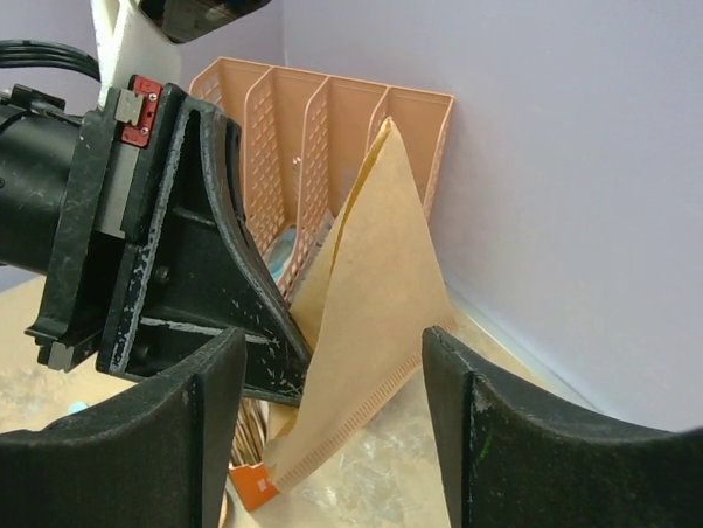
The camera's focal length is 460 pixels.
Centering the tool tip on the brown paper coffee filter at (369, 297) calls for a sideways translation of 13mm to the right.
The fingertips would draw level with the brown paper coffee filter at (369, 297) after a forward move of 19mm.
